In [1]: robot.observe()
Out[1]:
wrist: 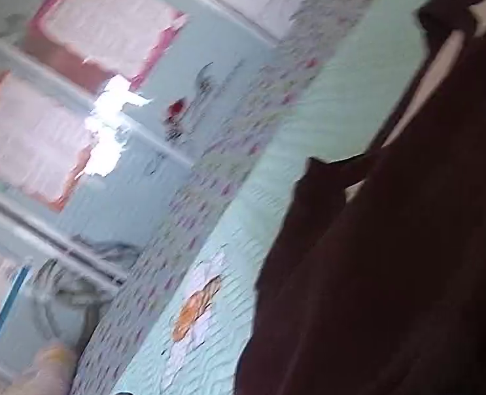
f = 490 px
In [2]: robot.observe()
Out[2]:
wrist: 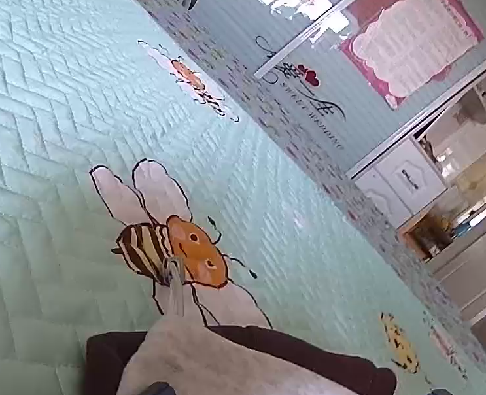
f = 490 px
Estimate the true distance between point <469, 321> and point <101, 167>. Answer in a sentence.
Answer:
The distance separating point <469, 321> and point <101, 167> is roughly 284.4 cm.
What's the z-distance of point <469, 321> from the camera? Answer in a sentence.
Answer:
The z-distance from the camera to point <469, 321> is 262.1 cm.
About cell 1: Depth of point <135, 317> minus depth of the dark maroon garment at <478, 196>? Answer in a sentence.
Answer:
From the viewpoint, point <135, 317> is farther than the dark maroon garment at <478, 196> by approximately 78.7 cm.
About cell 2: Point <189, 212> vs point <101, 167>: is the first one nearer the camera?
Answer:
No
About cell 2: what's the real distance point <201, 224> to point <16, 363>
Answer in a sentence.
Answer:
The Euclidean distance from point <201, 224> to point <16, 363> measures 18.9 cm.
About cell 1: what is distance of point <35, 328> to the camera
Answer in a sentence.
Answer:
The depth of point <35, 328> is 221.3 cm.
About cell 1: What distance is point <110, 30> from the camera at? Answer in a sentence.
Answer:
The distance between the lens and point <110, 30> is 215.3 cm.
